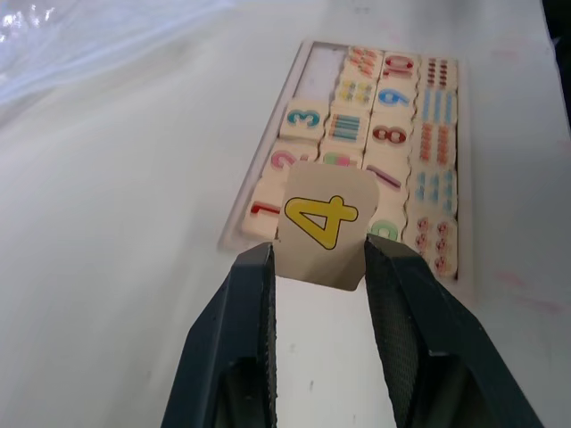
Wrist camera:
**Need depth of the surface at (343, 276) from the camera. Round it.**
approx. 0.10 meters

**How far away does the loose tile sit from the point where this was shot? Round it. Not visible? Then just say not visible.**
approx. 0.10 meters

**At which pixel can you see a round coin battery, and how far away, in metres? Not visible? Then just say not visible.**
not visible

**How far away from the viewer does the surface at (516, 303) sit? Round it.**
approx. 0.17 meters

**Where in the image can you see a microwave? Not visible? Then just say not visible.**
not visible

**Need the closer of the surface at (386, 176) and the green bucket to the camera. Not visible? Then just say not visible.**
not visible

